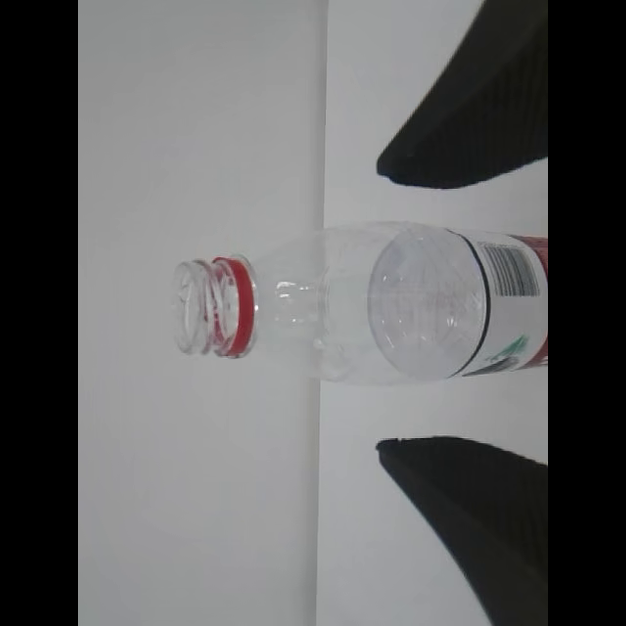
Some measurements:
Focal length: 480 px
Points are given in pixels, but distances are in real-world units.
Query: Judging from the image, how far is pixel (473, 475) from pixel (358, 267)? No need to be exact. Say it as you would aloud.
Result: Three hundred forty-two millimetres
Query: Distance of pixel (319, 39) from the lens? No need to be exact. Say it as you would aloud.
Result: Four hundred seventy millimetres
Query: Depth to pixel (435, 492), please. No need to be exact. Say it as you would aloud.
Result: Eighty-seven millimetres
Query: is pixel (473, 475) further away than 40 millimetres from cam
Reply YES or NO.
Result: YES
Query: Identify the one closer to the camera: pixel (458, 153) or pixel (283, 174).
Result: Pixel (458, 153)
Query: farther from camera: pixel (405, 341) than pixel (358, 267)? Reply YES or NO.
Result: NO
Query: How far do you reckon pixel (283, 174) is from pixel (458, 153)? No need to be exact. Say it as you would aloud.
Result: Three hundred seventy-six millimetres
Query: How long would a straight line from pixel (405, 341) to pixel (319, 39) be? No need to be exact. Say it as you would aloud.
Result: Four hundred seven millimetres
